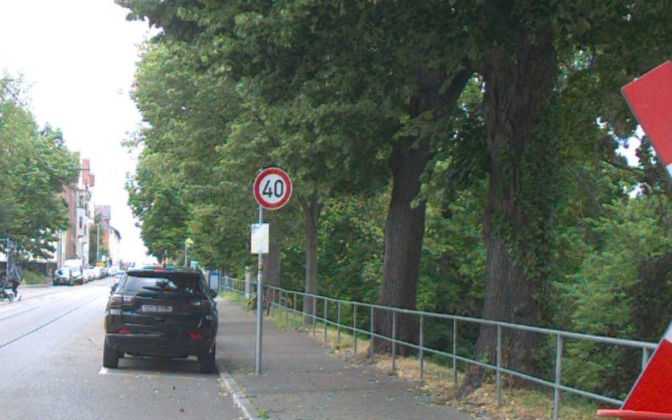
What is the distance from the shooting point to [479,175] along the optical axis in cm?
1512

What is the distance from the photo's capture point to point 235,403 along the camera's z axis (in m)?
15.5

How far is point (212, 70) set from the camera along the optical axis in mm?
12049

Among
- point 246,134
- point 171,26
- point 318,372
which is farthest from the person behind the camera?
point 246,134

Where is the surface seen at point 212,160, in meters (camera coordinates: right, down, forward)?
(-3.27, -1.25, 34.31)

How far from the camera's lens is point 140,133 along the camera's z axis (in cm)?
4390

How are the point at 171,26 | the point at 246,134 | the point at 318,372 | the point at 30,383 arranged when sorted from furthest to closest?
the point at 246,134 > the point at 318,372 > the point at 30,383 > the point at 171,26

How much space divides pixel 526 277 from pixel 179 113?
21669mm

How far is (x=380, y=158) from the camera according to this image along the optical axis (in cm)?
2315

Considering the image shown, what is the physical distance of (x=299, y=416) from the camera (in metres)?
13.7

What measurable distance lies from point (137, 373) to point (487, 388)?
270 inches

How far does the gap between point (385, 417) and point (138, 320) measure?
740cm

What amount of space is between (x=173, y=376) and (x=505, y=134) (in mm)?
6997

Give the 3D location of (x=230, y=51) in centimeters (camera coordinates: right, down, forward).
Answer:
(-97, -138, 1196)

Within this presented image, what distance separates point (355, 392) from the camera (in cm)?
1612

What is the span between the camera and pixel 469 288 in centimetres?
5538

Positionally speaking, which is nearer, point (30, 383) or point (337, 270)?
point (30, 383)

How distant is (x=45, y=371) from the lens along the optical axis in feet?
61.7

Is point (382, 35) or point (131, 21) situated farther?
point (382, 35)

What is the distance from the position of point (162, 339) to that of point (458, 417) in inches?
299

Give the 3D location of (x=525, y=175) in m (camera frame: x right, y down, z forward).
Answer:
(2.07, -0.36, 14.71)

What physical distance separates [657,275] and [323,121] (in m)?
5.77

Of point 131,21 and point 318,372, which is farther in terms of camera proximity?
point 318,372
